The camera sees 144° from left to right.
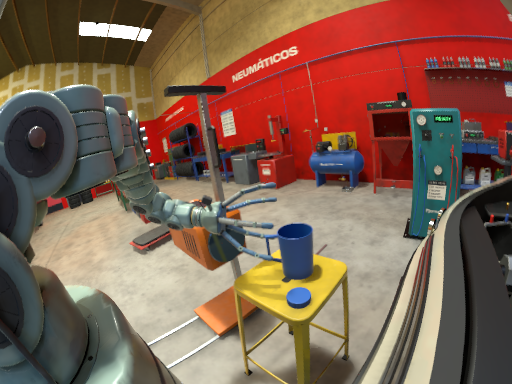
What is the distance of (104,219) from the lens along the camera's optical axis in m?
4.010

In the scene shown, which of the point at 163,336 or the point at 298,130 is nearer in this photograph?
the point at 163,336

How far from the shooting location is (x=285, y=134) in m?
4.671

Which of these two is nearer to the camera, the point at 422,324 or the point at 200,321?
the point at 422,324

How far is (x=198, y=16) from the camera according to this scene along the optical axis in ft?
18.017

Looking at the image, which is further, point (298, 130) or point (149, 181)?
point (298, 130)

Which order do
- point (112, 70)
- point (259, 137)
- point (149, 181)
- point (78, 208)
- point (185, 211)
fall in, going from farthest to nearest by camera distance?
point (112, 70) > point (78, 208) > point (259, 137) > point (185, 211) > point (149, 181)

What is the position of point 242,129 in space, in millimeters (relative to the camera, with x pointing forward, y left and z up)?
(5660, 388, 1797)

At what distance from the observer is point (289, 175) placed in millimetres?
4406

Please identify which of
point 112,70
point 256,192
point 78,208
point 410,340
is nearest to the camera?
point 410,340

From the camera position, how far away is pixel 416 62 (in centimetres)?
216.3

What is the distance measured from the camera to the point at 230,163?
6510mm

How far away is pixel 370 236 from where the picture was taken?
1786mm

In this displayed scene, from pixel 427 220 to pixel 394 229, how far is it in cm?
42.6

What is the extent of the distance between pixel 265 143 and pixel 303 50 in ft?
8.333

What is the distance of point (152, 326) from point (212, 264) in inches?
33.34

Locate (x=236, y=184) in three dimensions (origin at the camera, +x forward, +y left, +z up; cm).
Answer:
(537.3, 51.6, 19.9)

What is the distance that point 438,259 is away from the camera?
376 mm

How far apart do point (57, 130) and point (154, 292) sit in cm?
177.9

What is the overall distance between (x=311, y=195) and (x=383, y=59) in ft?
9.396

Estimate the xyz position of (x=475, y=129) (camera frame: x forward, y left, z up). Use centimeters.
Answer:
(154.6, -307.9, 87.7)

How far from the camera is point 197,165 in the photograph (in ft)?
25.775

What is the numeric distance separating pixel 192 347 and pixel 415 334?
1157 mm
